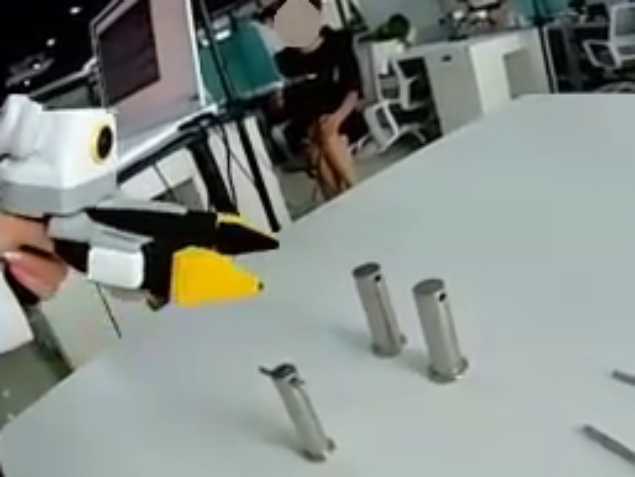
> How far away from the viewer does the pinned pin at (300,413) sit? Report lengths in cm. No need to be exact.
27 cm
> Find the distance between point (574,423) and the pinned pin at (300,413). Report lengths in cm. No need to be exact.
15 cm
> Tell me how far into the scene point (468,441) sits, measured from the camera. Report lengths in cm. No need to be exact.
26 cm
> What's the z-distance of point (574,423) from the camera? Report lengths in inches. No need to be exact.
10 in
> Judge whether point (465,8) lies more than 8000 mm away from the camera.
nope
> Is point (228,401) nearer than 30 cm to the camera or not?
nope
